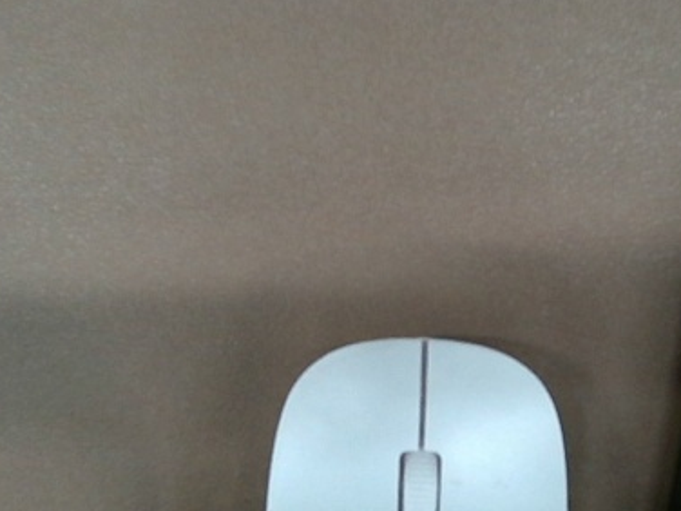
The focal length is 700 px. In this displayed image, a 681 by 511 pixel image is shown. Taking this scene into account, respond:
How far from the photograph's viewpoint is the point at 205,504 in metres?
0.149

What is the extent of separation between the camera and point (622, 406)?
0.139 m

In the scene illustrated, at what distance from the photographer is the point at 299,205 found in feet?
0.475

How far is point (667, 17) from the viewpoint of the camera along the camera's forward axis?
5.35 inches

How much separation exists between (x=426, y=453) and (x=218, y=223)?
0.204ft

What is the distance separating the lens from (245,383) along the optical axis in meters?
0.147

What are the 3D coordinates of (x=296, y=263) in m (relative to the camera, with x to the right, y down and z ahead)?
(-0.009, 0.002, 0.145)

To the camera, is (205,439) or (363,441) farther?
(205,439)

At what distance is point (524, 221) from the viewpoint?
14.0 cm

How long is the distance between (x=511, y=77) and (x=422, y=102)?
0.018 meters

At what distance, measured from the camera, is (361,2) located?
142 millimetres

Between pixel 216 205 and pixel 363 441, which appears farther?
pixel 216 205

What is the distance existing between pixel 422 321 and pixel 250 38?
0.215 feet

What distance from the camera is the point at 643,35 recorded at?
0.136 metres

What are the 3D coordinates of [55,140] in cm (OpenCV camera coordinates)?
(-5.6, -2.2, 15.0)

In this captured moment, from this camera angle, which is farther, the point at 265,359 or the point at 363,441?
the point at 265,359

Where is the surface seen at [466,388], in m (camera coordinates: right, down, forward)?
(0.023, 0.024, 0.125)

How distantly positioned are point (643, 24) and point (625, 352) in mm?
66

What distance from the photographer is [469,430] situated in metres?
0.123

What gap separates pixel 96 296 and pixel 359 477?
67 mm

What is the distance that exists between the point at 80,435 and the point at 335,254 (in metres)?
0.066
